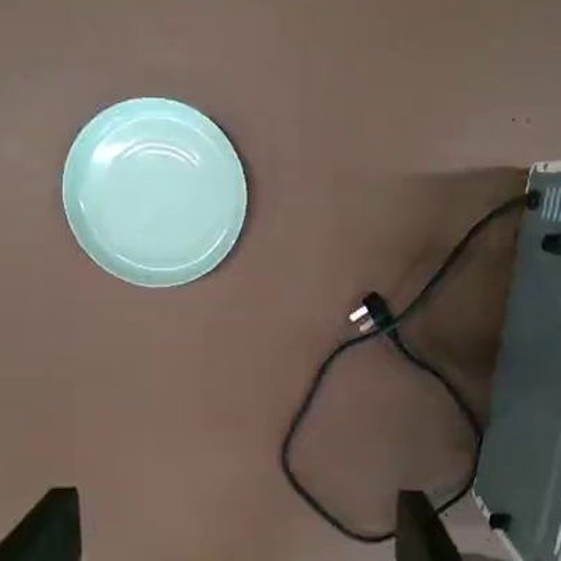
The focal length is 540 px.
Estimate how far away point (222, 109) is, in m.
0.535
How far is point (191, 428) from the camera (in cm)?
62.3
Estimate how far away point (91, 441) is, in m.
0.629
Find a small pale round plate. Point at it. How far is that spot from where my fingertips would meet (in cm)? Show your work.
Where the fingertips would meet: pixel (241, 498), depth ≈ 15.6 cm
Small pale round plate: pixel (153, 180), depth ≈ 54.6 cm
Ahead = object depth - fingertip depth = 54.6 - 15.6 = 39.0 cm
Right of the fingertips ≈ -10.9 cm
Down from the fingertips ≈ -19.6 cm
Total distance = √(ahead² + right² + down²) = √(39.0² + (-10.9)² + (-19.6)²) = 45.0 cm
